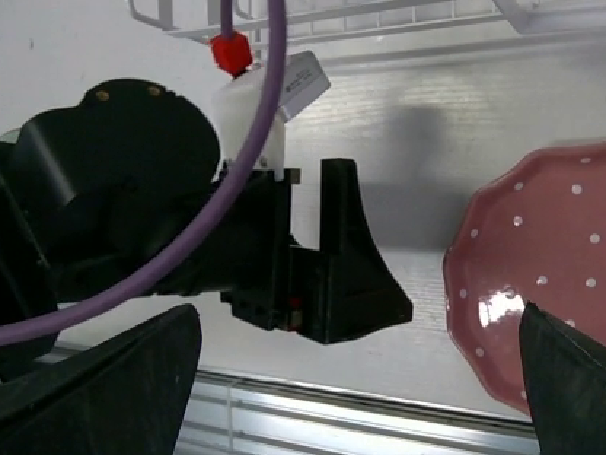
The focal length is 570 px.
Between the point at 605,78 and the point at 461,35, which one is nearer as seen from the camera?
the point at 605,78

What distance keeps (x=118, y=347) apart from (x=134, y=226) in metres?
0.125

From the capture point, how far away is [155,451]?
12.6 cm

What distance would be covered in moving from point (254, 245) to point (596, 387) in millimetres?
232

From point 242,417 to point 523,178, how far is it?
32.7cm

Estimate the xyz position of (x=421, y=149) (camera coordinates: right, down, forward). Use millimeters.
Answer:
(89, -58, 425)

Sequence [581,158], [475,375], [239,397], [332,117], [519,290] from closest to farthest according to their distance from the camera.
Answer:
[581,158] < [519,290] < [475,375] < [332,117] < [239,397]

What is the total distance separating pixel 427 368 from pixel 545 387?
0.326m

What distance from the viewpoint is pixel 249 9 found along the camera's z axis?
0.491m

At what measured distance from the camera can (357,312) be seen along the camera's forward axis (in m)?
0.325

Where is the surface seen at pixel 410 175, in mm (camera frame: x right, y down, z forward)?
(82, -39, 431)

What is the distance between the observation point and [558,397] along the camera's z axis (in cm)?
11.0

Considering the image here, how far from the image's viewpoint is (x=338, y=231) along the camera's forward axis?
0.307 metres

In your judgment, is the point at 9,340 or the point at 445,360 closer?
the point at 9,340

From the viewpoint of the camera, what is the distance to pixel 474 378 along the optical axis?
16.34 inches

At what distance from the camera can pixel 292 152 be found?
1.581 feet

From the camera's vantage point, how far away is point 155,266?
21.5 cm

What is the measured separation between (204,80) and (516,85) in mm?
271

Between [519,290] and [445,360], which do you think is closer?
[519,290]

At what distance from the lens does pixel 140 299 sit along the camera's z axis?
0.582 metres

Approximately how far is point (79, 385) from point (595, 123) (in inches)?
14.31

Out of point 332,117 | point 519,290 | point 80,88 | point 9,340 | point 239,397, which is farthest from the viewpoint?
point 80,88

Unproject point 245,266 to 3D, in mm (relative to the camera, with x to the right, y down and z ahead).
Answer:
(-30, 21, 312)
